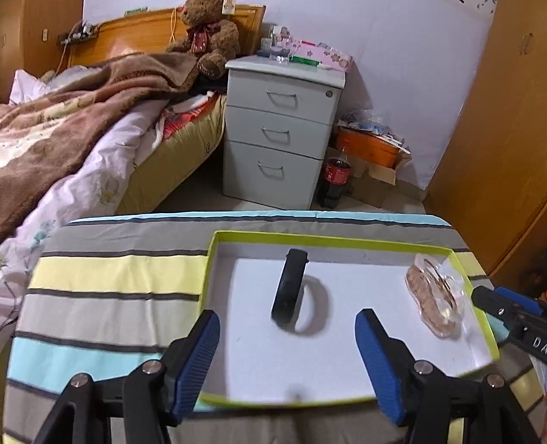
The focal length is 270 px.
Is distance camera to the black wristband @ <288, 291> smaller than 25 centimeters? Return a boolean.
True
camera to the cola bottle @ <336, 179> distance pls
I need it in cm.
Close to 106.8 centimeters.
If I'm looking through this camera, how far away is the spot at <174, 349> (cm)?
The camera is 8.3 centimeters from the spot at <174, 349>.
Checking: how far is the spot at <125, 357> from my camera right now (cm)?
Looks like 16.8 centimeters.
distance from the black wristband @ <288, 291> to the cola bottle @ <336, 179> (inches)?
About 37.3 inches apart.
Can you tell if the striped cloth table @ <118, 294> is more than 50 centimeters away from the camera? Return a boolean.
False
